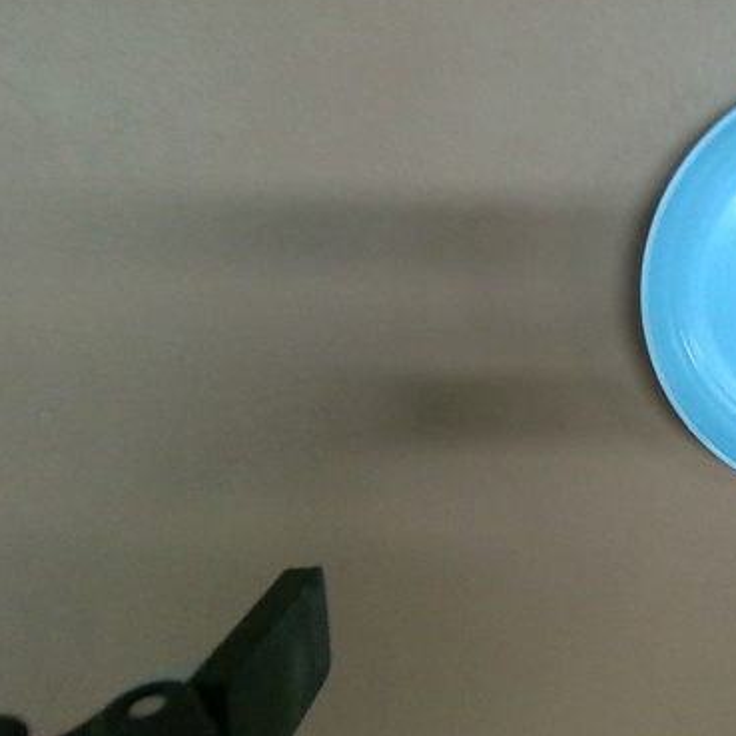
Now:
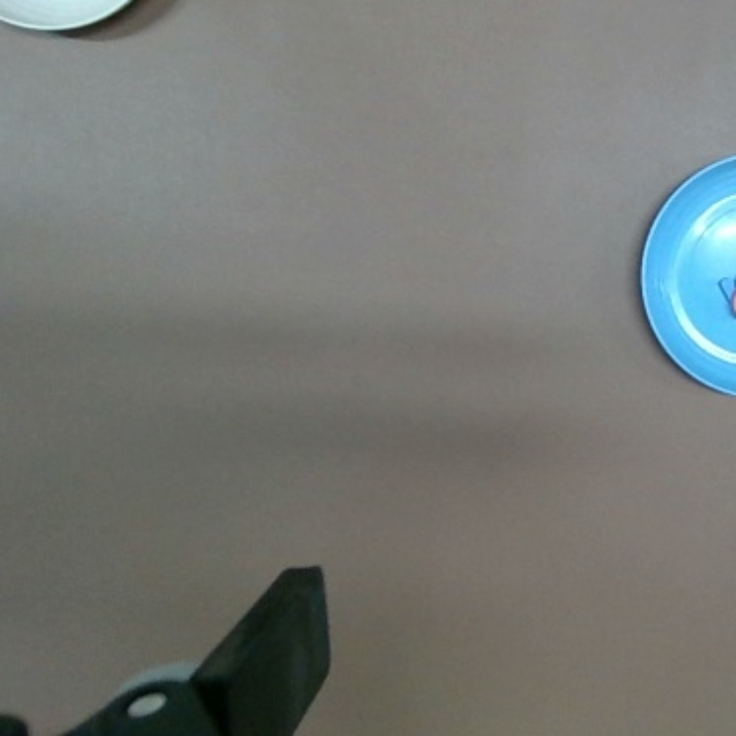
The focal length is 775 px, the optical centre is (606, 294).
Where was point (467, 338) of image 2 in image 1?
[347, 403]
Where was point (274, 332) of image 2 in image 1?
[25, 401]
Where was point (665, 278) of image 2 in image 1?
[682, 298]
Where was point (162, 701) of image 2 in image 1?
on the gripper
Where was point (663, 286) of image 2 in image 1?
[678, 313]
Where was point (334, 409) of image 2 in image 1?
[139, 523]
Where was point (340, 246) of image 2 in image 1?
[116, 255]
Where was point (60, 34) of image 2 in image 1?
out of view
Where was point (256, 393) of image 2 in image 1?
[9, 500]
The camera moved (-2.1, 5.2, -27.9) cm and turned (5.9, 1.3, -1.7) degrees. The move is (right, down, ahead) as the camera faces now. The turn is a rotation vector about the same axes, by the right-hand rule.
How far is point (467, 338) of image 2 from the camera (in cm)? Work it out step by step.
Same point in image 1: (347, 403)
Lens distortion: small
Corrected for the turn = (347, 403) rotated by (-5.9, -1.3, 1.7) degrees = (318, 479)
Shift in x = 318 - 467 = -149 px
Pixels from centre = 318 - 606 = -288 px
Depth = (focal length * move right - pixels from centre * move ahead) / shift = (775 * (-2.1) - (-288) * (-27.9)) / (-149) = (-1627.5 - 8035.2) / (-149) = -9662.7 / (-149) = 64.9 cm
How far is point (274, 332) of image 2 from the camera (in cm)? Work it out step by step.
Same point in image 1: (25, 401)
Lens distortion: too large to triangulate
Depth ~ 64.8 cm
